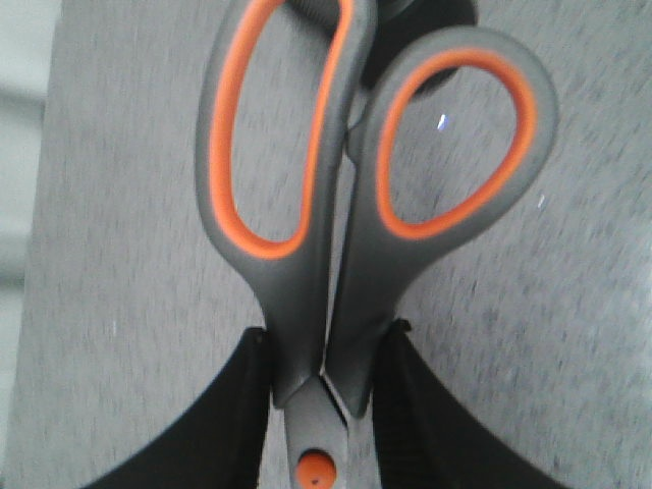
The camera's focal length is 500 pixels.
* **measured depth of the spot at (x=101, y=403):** 369 mm.
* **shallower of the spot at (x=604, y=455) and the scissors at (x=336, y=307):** The scissors at (x=336, y=307).
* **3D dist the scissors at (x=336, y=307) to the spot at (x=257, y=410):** 37 mm.
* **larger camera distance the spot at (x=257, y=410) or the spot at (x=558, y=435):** The spot at (x=558, y=435).
